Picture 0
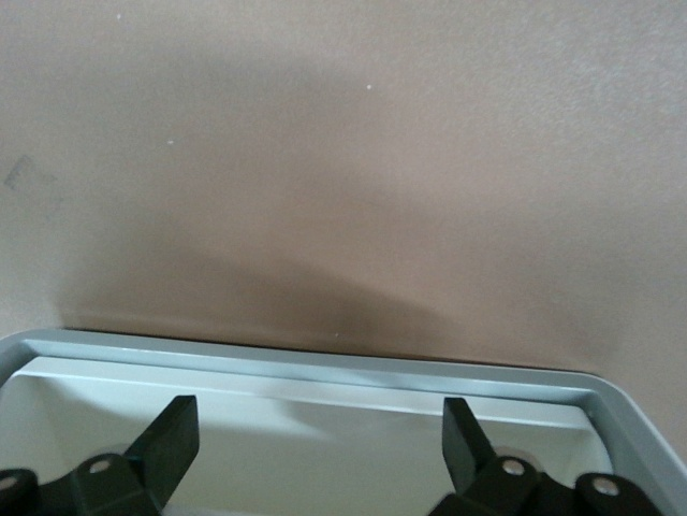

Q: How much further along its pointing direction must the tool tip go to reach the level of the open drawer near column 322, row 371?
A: 0.8 inches ahead.
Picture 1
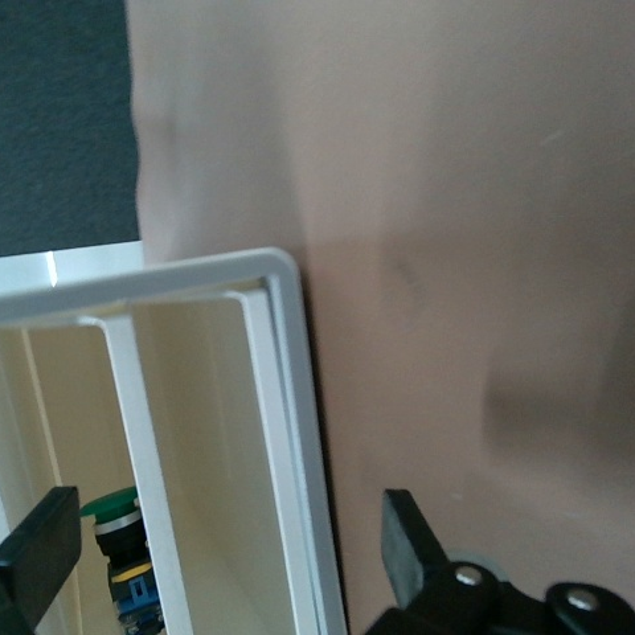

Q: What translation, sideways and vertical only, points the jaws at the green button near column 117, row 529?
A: 2.9 inches to the left and 2.6 inches down to line up with the green button near column 117, row 529.
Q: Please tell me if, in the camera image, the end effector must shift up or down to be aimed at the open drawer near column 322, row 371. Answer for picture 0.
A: Should be up.
